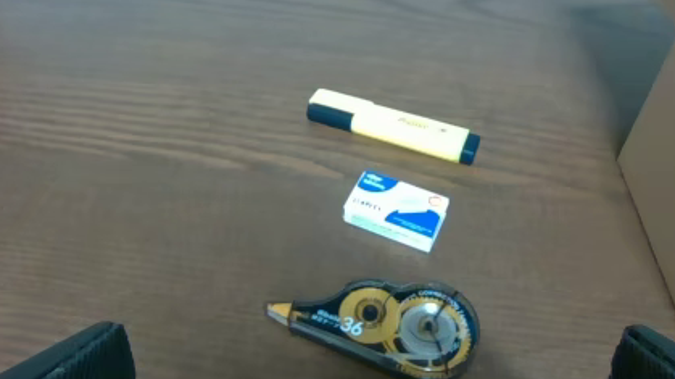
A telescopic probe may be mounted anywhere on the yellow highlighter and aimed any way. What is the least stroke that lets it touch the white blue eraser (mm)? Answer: 43 mm
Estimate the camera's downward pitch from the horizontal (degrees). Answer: 46°
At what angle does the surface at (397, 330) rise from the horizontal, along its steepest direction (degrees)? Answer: 10°
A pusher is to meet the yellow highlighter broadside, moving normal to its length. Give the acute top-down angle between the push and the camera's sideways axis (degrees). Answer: 67°
